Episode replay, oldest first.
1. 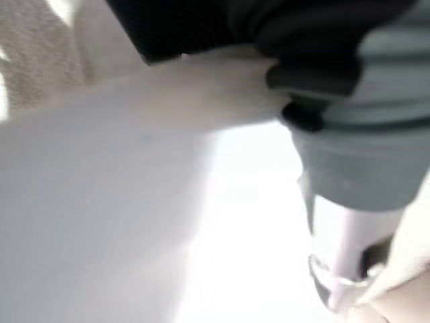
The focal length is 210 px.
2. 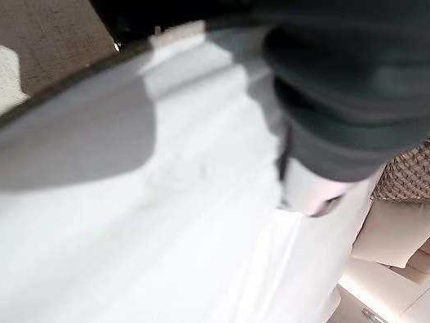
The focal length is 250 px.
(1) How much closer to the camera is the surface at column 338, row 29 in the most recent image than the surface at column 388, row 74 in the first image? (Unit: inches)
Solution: 0.9
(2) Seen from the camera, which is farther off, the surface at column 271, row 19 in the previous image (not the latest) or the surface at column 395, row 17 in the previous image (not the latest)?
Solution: surface at column 271, row 19 in the previous image (not the latest)
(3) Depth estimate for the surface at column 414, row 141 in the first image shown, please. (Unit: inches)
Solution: 4.7
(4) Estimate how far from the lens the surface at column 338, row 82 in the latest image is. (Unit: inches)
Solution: 3.4
